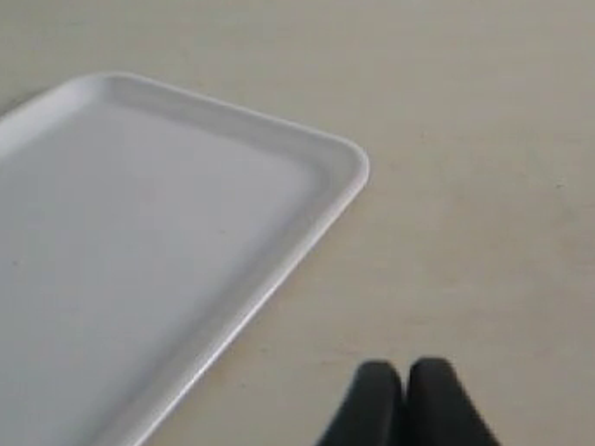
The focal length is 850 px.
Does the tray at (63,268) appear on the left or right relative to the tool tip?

I'd say left.

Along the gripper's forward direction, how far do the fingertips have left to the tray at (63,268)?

Around 23.9 centimetres to go.

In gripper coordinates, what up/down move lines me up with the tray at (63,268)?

Move 8.9 centimetres down.

